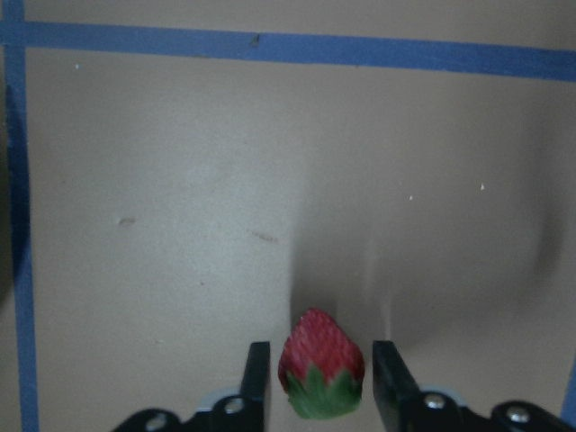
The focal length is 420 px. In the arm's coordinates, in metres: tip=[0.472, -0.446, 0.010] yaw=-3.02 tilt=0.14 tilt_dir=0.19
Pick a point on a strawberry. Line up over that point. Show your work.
Strawberry: at (320, 366)
Where the gripper would land: (321, 367)
Offset right in the image: about 0.001 m
Offset up in the image: about 0.010 m
Image right, in the arm's axes = (cos(yaw), sin(yaw)) = (cos(-3.02), sin(-3.02)) = (-0.993, -0.121)
Image up, in the arm's axes = (-sin(yaw), cos(yaw)) = (0.121, -0.993)
Move = offset right * image right + offset up * image up = 0.001 * (-0.993, -0.121) + 0.010 * (0.121, -0.993) = (0.000, -0.010) m
New position = tip + move = (0.472, -0.446) + (0.000, -0.010) = (0.472, -0.456) m
Distance to move = sqrt(0.000^2 + (-0.010)^2) = 0.010 m
Lined up before moving (within 0.02 m)? 0.010 < 0.02, so yes
